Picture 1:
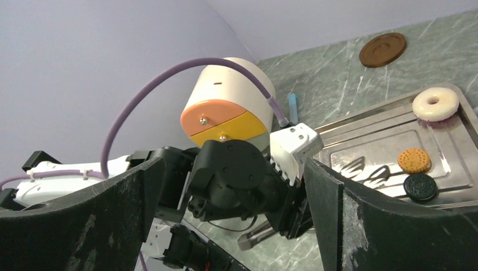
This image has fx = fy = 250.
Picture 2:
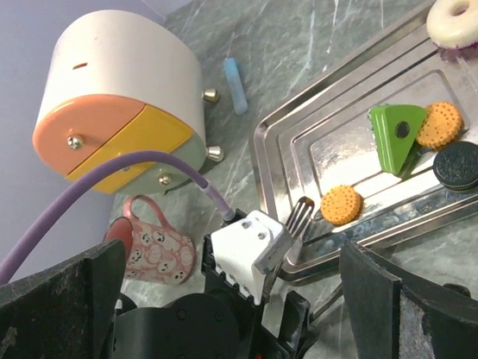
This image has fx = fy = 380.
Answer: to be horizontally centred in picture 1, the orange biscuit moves left.
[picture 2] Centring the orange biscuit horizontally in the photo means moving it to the left.
